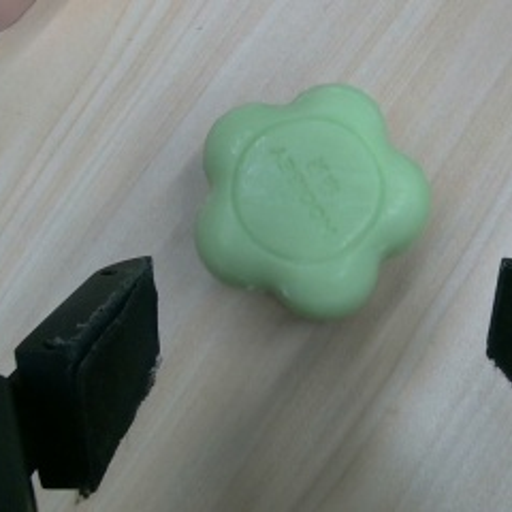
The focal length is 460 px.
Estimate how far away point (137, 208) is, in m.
0.156
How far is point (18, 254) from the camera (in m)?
0.157
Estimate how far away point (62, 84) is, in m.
0.163
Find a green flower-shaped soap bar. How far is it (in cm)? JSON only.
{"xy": [318, 203], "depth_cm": 11.7}
